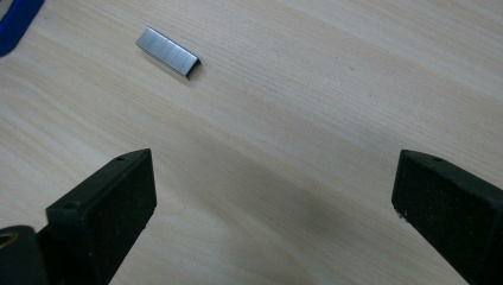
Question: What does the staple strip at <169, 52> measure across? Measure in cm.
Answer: I'd estimate 1.2 cm.

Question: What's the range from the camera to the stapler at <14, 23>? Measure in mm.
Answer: Somewhere near 151 mm.

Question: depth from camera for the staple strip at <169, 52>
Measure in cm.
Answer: 14.1 cm.

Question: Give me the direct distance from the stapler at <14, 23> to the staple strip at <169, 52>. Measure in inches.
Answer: That's roughly 3.8 in.

